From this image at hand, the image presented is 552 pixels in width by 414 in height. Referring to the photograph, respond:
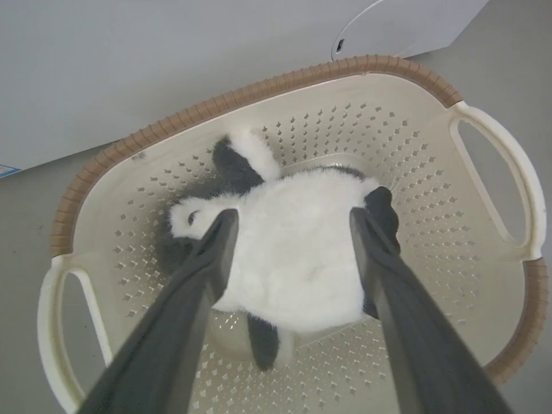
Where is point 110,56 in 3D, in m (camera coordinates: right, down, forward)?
(-0.120, -0.109, 0.208)

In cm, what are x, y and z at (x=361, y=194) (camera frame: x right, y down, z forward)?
(6.7, -0.9, 21.9)

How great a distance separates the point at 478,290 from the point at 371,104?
171 mm

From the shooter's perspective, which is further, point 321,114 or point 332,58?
point 332,58

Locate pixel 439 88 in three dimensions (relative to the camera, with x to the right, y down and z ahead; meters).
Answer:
(0.116, -0.085, 0.189)

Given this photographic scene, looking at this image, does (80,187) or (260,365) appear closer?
(80,187)

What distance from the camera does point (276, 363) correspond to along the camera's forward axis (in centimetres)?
28.7

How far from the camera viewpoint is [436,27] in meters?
0.265

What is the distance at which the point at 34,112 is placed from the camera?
0.816 feet

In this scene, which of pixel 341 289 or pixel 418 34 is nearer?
pixel 341 289

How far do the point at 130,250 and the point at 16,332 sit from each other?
243 mm

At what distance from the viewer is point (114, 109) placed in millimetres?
274

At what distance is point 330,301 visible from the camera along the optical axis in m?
0.208

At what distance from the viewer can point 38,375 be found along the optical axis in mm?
337

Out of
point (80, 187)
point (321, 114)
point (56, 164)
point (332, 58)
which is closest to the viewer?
point (80, 187)

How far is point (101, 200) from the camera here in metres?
0.214

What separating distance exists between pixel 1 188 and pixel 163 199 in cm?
26.6

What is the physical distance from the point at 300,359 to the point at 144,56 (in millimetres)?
300

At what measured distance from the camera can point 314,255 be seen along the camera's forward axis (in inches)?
8.03

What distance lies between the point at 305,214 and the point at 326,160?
0.437 feet

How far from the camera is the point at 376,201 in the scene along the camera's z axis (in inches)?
8.43

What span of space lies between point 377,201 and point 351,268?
0.181 feet

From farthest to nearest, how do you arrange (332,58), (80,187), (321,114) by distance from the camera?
(332,58) → (321,114) → (80,187)
